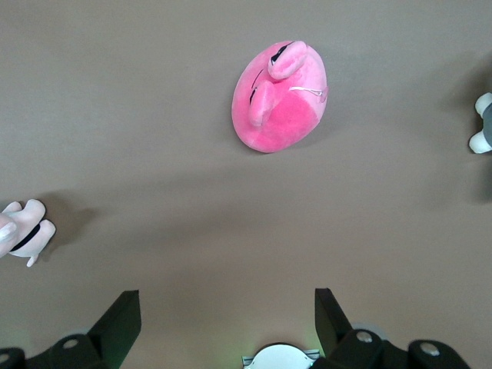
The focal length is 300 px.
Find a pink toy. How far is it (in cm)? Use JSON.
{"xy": [280, 100], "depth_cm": 44.1}
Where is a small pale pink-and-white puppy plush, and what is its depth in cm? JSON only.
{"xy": [24, 227], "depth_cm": 59.1}
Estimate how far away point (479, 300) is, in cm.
65.1
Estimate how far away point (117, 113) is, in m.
0.61
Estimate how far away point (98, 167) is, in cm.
63.3
